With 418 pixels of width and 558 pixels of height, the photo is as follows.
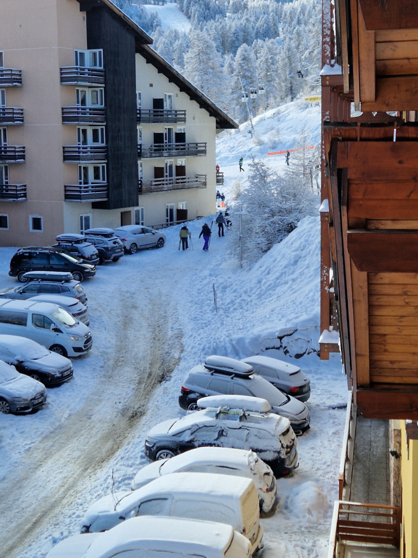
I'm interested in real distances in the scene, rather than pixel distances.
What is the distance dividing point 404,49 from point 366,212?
0.95m

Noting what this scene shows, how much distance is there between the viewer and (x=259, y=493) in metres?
13.2

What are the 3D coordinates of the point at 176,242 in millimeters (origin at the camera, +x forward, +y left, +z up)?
(42459, 2054, 2333)

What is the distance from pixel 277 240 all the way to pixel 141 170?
601 inches

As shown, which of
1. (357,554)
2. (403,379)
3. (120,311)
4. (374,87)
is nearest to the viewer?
(374,87)

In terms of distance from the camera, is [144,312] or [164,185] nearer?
[144,312]

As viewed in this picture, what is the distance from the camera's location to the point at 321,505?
45.1ft

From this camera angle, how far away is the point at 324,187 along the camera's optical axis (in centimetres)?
1172

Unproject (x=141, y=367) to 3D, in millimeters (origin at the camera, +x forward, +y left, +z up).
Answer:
(22459, 2260, -2933)

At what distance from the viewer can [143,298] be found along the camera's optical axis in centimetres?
2973

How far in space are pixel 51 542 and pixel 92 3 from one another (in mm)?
35085

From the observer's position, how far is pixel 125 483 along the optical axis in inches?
587

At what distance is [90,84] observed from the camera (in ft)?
131

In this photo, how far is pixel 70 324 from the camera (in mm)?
22663

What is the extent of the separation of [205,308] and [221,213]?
16288 millimetres

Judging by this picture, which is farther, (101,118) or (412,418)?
(101,118)

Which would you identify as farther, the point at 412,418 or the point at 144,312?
the point at 144,312

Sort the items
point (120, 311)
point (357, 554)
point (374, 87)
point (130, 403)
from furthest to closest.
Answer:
point (120, 311) > point (130, 403) > point (357, 554) > point (374, 87)

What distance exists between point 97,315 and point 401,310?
75.3 feet

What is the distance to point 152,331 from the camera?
25772mm

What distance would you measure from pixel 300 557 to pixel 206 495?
6.96 feet

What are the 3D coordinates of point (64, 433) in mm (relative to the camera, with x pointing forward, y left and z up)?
(17613, 3770, -4029)

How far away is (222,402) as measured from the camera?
53.8 ft
